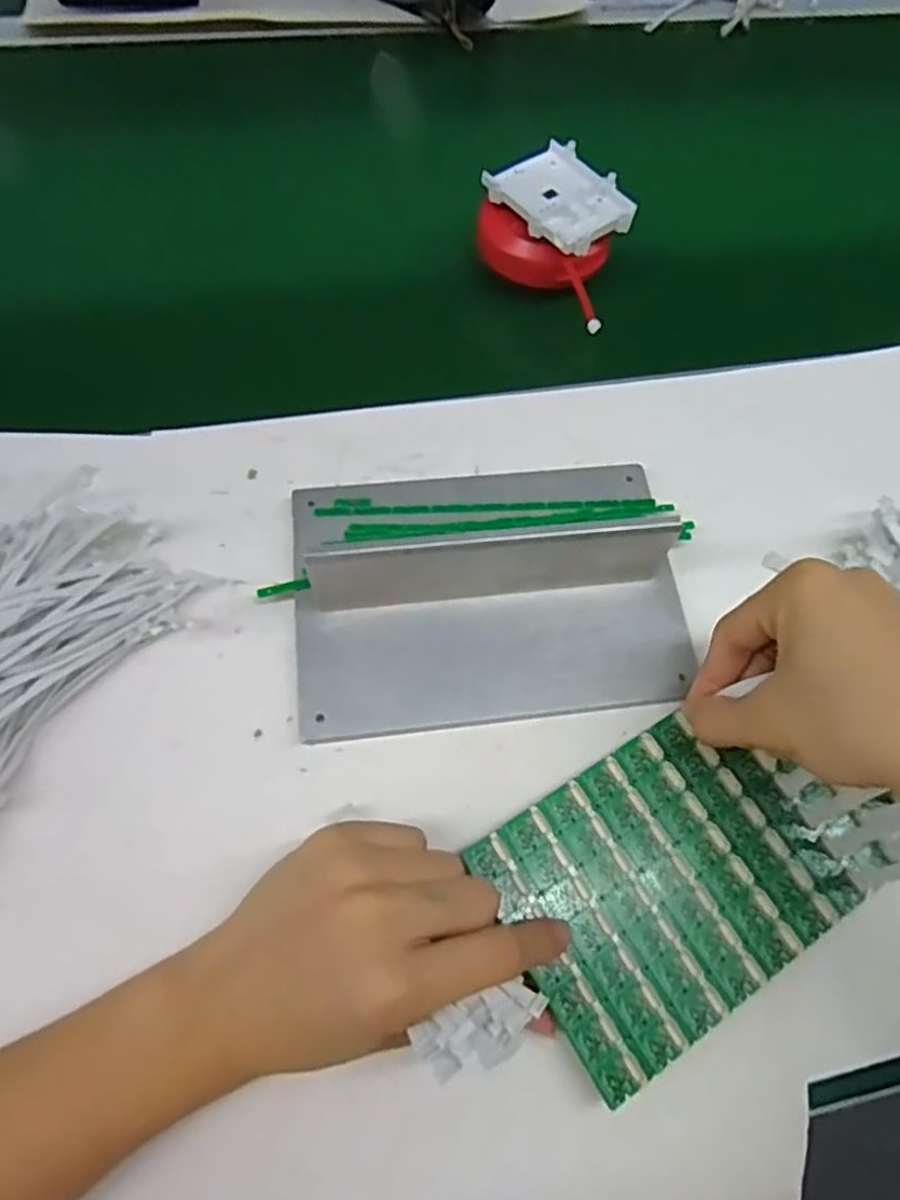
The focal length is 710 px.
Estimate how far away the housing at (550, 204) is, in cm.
44.6
